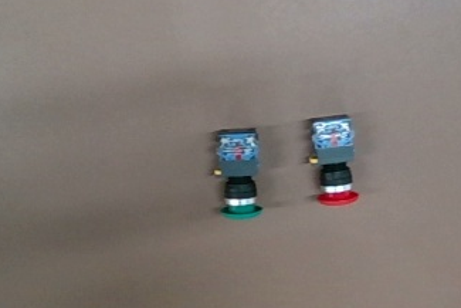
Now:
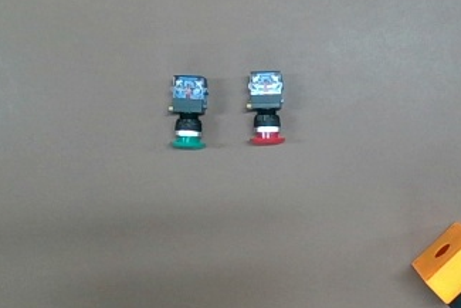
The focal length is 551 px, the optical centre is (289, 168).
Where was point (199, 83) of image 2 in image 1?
[250, 139]
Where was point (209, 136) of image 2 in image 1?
[264, 196]
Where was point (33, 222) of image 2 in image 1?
out of view
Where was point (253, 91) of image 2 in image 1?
[318, 144]
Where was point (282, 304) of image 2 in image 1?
out of view
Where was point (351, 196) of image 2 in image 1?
[435, 247]
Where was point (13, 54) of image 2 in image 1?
[8, 117]
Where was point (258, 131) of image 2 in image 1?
[327, 190]
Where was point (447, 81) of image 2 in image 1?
out of view
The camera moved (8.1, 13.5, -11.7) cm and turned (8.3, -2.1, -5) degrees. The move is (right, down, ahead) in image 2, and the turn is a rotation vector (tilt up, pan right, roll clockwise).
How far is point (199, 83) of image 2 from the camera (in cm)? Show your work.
Same point in image 1: (250, 139)
Lens distortion: small
Corrected for the turn = (250, 139) rotated by (-8.3, 2.1, 5) degrees = (269, 216)
Disparity in y = 216 − 83 = 133 px
Pixels from centre = 216 − 168 = 48 px
Depth = (focal length × move down − pixels from centre × move ahead) ÷ disparity = (551 × 13.5 − 48 × (-11.7)) ÷ 133 = (7438.5 − (-561.6)) ÷ 133 = 8000.1 ÷ 133 = 60.2 cm
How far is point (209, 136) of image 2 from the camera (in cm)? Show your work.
Same point in image 1: (264, 196)
Lens distortion: small
Corrected for the turn = (264, 196) rotated by (-8.3, 2.1, 5) degrees = (278, 276)
Disparity in y = 276 − 136 = 140 px
Pixels from centre = 276 − 168 = 108 px
Depth = (focal length × move down − pixels from centre × move ahead) ÷ disparity = (551 × 13.5 − 108 × (-11.7)) ÷ 140 = (7438.5 − (-1263.6)) ÷ 140 = 8702.1 ÷ 140 = 62.2 cm
